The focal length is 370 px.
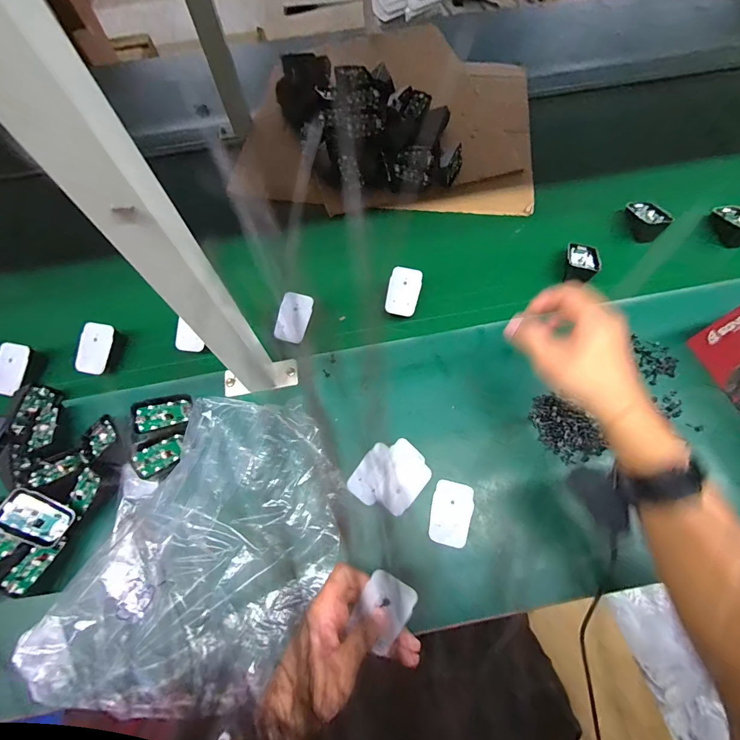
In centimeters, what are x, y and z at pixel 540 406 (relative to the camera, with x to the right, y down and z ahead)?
(21.9, 4.7, 47.3)

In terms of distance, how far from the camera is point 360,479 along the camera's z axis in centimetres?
43.7

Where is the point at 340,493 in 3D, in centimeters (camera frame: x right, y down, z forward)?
(-3.5, 14.8, 44.0)

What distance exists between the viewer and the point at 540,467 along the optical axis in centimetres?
44.6

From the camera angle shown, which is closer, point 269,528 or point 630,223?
point 269,528

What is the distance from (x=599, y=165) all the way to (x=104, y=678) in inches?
52.34

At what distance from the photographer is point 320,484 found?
44.2 centimetres

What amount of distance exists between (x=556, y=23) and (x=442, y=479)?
3.826 feet

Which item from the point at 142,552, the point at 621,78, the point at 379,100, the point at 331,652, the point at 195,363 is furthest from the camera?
the point at 621,78

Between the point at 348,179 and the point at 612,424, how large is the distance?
54.3cm

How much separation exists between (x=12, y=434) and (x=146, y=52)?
2.321 meters

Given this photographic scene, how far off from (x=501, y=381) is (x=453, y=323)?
0.112 metres

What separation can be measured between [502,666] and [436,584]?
280 millimetres

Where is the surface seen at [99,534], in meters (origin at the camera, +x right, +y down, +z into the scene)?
(-0.304, 0.185, 0.412)

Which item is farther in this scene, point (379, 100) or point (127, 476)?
point (379, 100)

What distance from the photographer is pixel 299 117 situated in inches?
27.64

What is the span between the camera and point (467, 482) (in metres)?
0.447

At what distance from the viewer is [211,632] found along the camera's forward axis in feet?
1.262

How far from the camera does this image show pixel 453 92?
734mm

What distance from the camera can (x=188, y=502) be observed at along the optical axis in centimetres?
43.5

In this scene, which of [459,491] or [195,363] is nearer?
[459,491]

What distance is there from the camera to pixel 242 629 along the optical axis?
1.270 ft

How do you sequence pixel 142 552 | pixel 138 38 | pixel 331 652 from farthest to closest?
pixel 138 38 > pixel 142 552 > pixel 331 652
